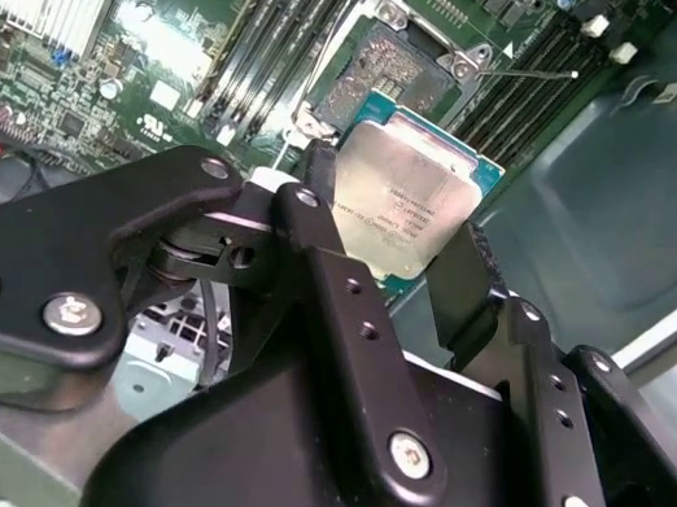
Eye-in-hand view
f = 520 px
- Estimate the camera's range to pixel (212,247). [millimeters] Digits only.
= 107
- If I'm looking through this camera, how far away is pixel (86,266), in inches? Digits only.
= 2.9
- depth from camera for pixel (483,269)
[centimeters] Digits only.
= 13.8
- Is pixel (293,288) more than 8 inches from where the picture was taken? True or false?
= False
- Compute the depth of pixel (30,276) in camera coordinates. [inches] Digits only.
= 2.6
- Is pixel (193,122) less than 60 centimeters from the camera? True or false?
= True
